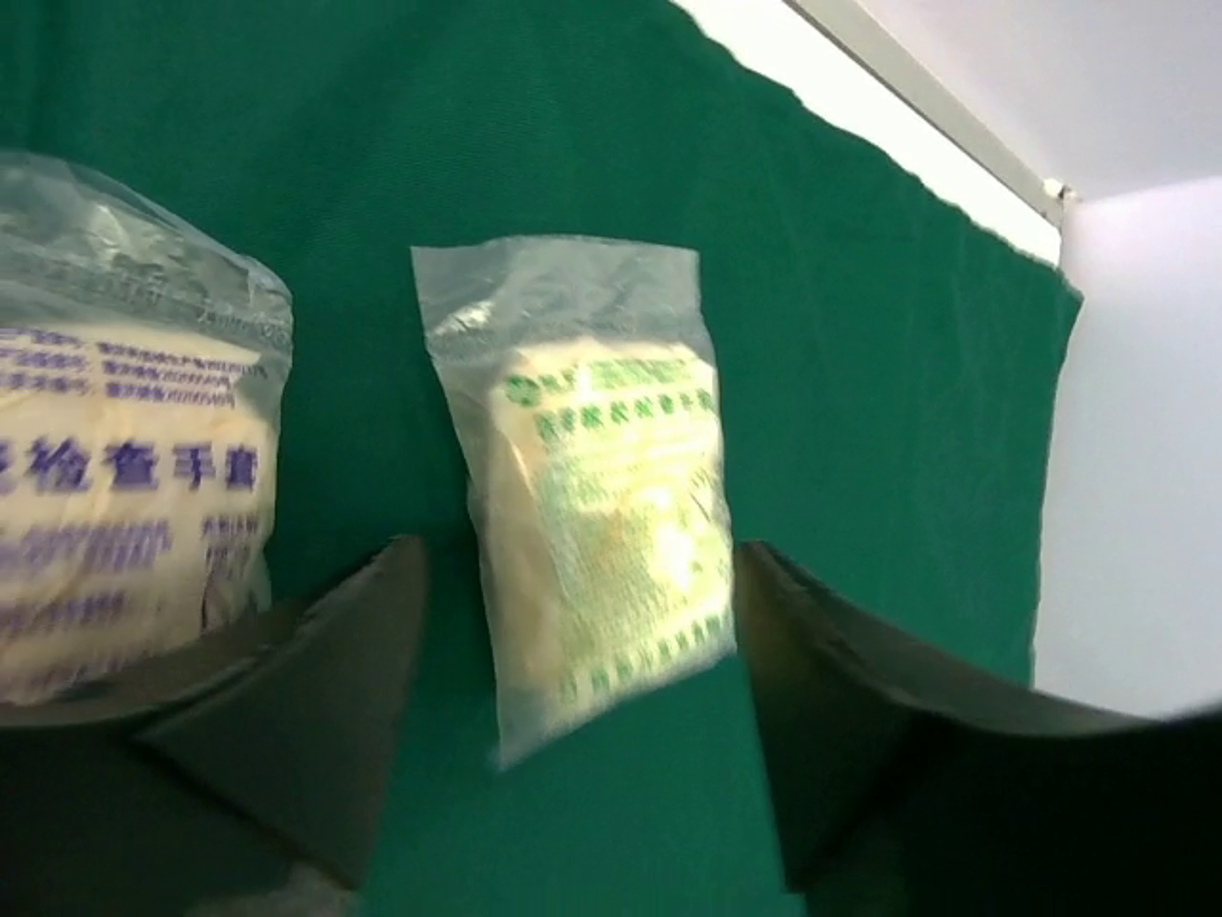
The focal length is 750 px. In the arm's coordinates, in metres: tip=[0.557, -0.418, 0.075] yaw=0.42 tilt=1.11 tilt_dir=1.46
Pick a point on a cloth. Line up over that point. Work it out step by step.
Cloth: at (329, 134)
Where the gripper would land: (483, 540)
Error right in the picture ≈ -0.037 m
Error up in the picture ≈ 0.084 m
Picture right, in the arm's axes = (cos(yaw), sin(yaw)) = (cos(0.42), sin(0.42)) = (0.913, 0.408)
Picture up, in the arm's axes = (-sin(yaw), cos(yaw)) = (-0.408, 0.913)
Move = error right * picture right + error up * picture up = -0.037 * (0.913, 0.408) + 0.084 * (-0.408, 0.913) = (-0.068, 0.062) m
Target = tip + move = (0.557, -0.418) + (-0.068, 0.062) = (0.489, -0.356) m
Distance to move = sqrt((-0.068)^2 + 0.062^2) = 0.092 m
Lined up before the move (within 0.02 m)? 0.092 >= 0.02, so no
